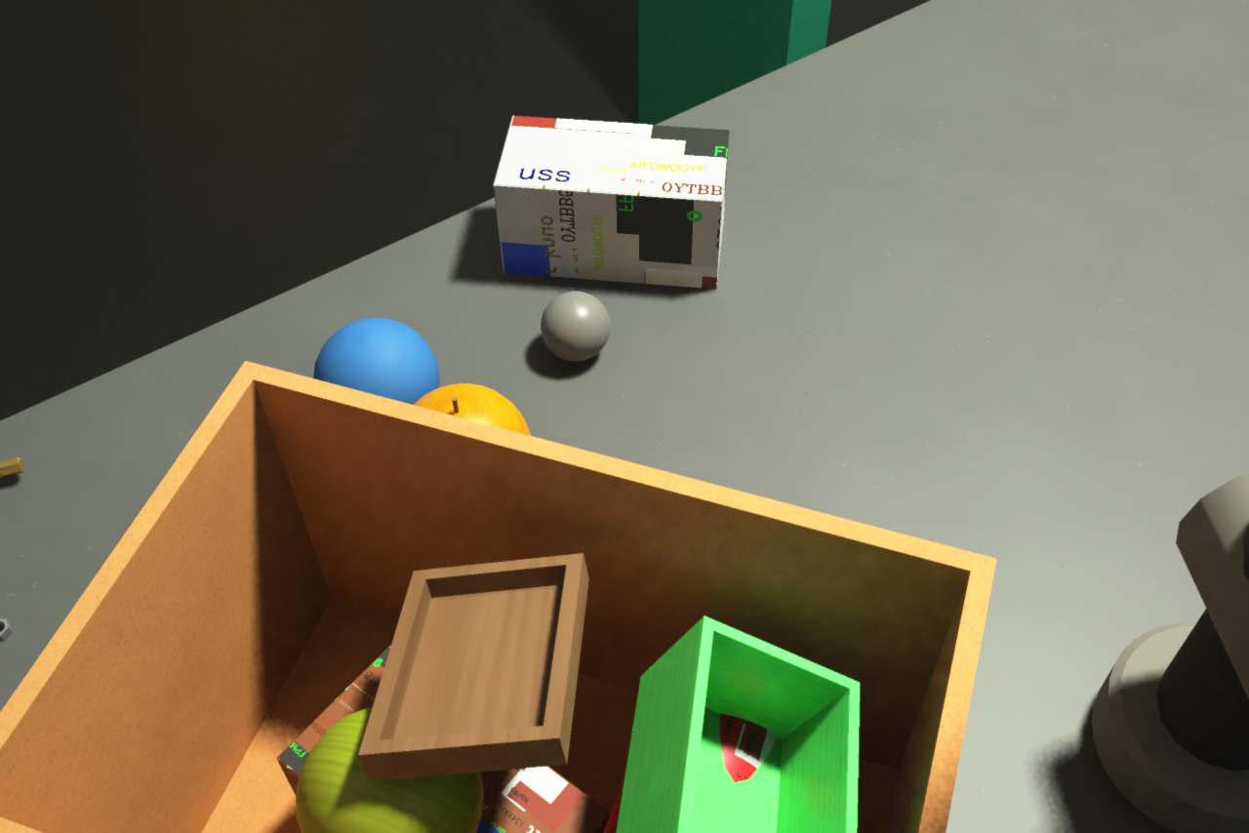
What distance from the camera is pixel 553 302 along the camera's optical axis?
72.5 cm

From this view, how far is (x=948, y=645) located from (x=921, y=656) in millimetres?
41

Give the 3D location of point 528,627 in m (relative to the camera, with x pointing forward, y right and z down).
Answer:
(0.481, -0.036, 0.079)

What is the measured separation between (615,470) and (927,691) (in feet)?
0.520

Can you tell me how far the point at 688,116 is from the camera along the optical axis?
885 millimetres

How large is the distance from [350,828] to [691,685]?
0.412ft

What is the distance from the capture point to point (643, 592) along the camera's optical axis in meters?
0.538

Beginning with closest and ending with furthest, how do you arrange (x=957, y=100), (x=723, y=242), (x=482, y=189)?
1. (x=723, y=242)
2. (x=957, y=100)
3. (x=482, y=189)

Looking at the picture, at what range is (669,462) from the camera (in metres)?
0.697

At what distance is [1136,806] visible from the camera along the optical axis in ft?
1.866

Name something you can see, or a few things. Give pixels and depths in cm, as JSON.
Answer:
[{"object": "ball", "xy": [575, 326], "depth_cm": 71.4}, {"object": "box", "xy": [612, 201], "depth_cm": 73.4}]

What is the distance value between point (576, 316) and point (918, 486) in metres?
0.207

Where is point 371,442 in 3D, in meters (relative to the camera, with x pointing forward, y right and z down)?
(0.519, -0.102, 0.010)

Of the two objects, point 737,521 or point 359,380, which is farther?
point 359,380

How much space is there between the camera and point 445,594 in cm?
50.5

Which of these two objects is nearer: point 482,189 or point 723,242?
point 723,242

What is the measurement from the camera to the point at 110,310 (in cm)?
188.7

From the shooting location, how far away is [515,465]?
49.8 centimetres
